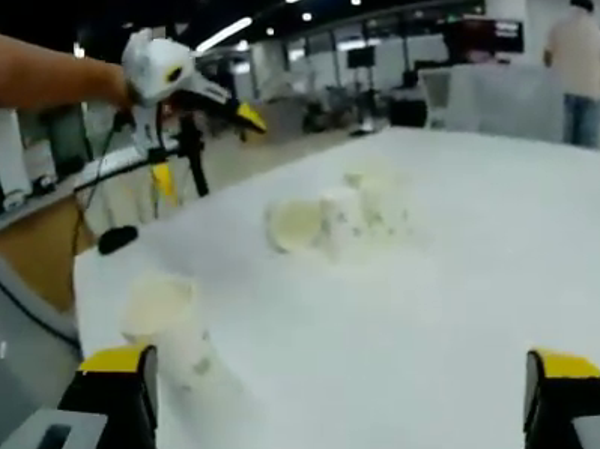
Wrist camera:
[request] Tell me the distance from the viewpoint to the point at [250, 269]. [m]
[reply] 0.426 m
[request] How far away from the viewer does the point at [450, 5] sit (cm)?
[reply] 403.9 cm
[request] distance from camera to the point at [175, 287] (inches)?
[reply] 9.6 in
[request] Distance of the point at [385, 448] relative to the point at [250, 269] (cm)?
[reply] 29.5 cm
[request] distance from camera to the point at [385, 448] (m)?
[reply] 0.174 m
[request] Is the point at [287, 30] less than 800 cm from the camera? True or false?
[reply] True
